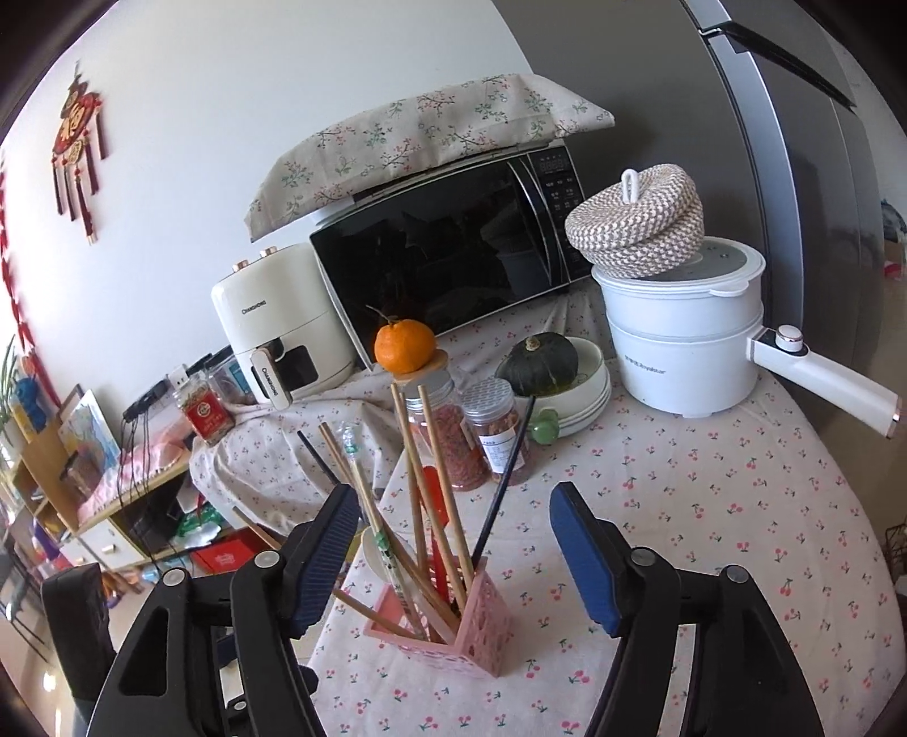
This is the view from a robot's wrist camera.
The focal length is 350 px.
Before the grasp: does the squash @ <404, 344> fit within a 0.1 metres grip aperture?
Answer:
yes
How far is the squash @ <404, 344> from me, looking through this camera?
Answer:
0.439 metres
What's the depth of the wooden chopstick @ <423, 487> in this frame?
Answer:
0.227 metres
